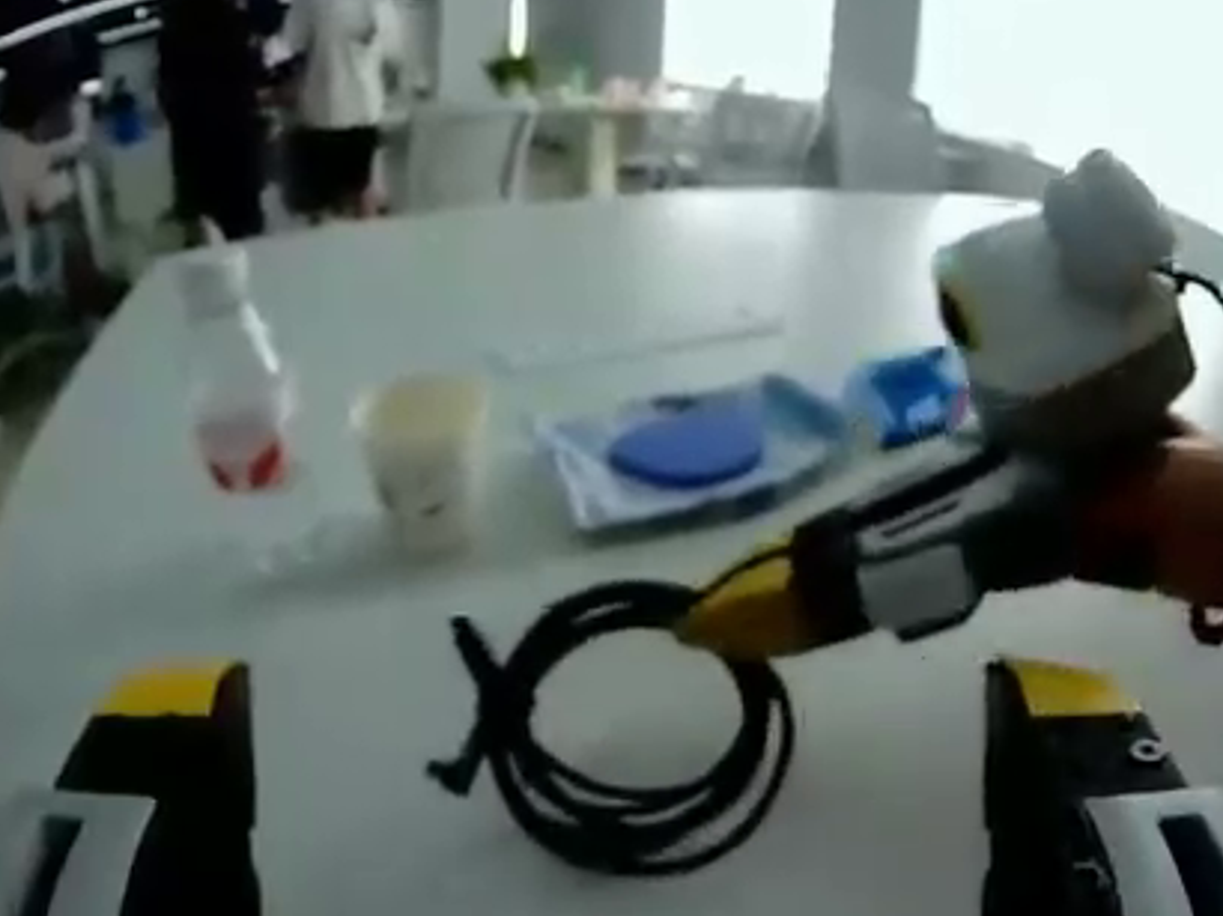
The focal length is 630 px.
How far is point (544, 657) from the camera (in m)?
0.192
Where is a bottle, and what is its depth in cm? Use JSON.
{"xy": [240, 386], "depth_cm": 25.2}
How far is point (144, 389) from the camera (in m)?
0.470
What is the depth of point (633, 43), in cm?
438.5
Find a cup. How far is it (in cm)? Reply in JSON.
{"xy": [419, 416], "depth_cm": 33.5}
